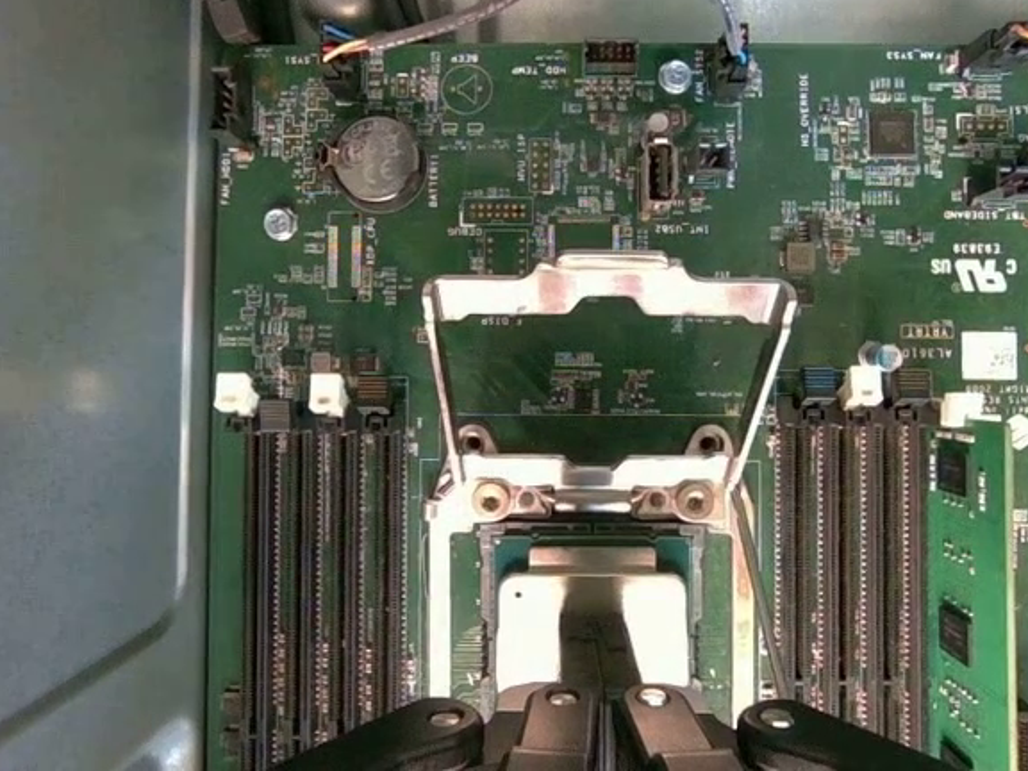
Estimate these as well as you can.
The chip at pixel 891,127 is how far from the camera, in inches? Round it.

7

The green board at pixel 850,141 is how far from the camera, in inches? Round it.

7

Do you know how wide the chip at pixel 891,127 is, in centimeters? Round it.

1

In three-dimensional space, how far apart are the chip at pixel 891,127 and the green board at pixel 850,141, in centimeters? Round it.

1

